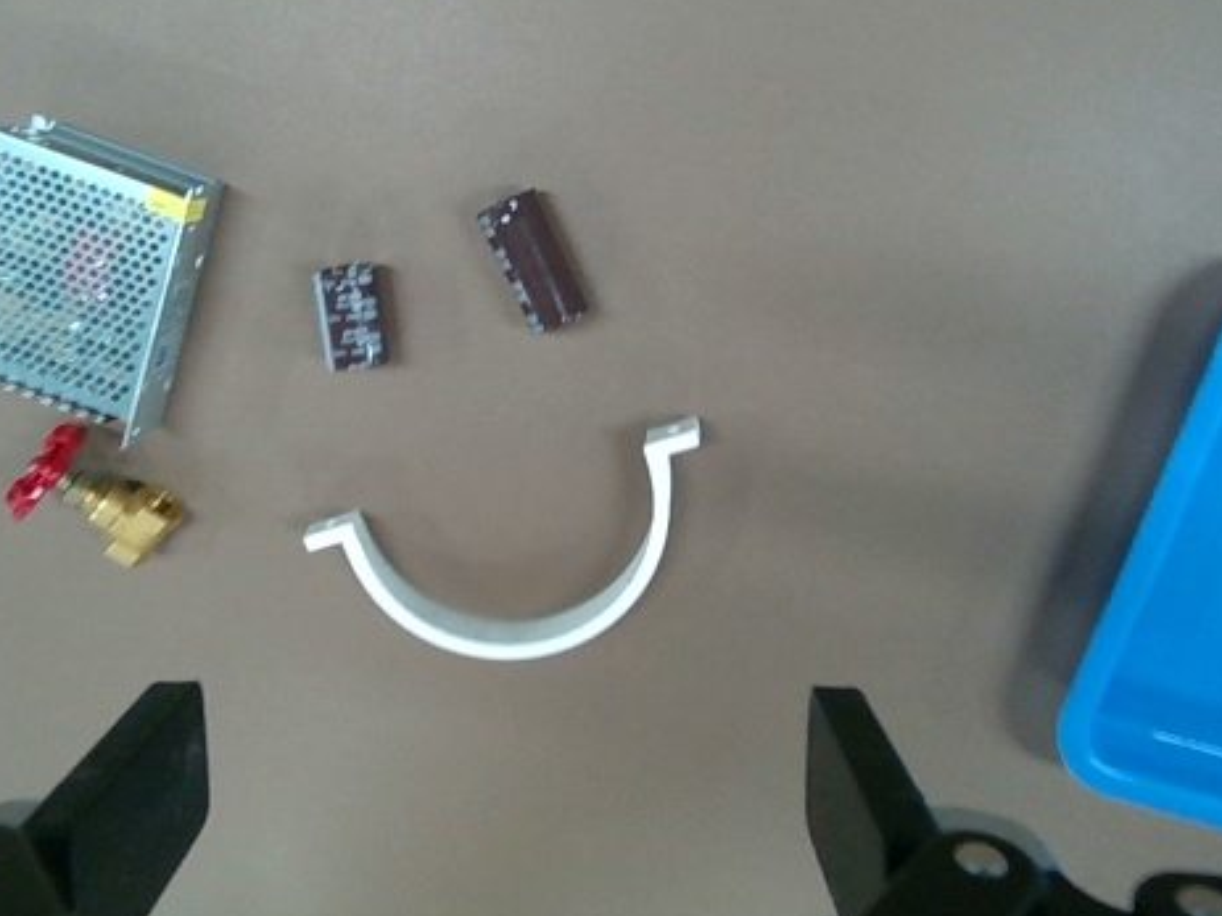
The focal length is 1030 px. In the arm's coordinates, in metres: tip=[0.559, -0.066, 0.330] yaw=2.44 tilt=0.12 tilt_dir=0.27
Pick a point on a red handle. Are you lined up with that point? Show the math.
Red handle: pixel (46, 471)
Spot straight below the gripper: (594, 357)
Gap right in the image: about -0.261 m
Gap up in the image: about -0.046 m
Image right, in the arm's axes = (cos(yaw), sin(yaw)) = (cos(2.44), sin(2.44)) = (-0.764, 0.645)
Image up, in the arm's axes = (-sin(yaw), cos(yaw)) = (-0.645, -0.764)
Move = gap right * image right + gap up * image up = -0.261 * (-0.764, 0.645) + (-0.046) * (-0.645, -0.764) = (0.229, -0.133) m
Target = tip + move = (0.559, -0.066) + (0.229, -0.133) = (0.788, -0.199) m
Length of the move = sqrt(0.229^2 + (-0.133)^2) = 0.265 m
Lined up (within 0.02 m)? 0.265 >= 0.02, so no
